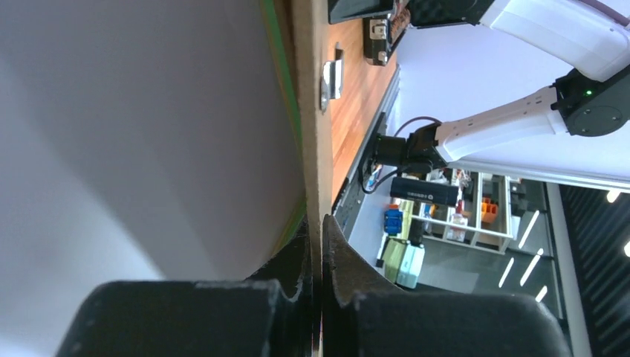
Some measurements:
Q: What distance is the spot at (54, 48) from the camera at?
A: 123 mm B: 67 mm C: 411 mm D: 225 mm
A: A
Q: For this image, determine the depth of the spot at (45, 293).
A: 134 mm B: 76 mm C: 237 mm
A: A
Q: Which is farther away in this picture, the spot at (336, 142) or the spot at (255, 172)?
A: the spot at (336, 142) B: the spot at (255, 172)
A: A
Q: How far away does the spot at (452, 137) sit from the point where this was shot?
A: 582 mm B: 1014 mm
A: A
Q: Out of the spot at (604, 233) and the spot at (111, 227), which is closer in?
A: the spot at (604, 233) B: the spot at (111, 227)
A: B
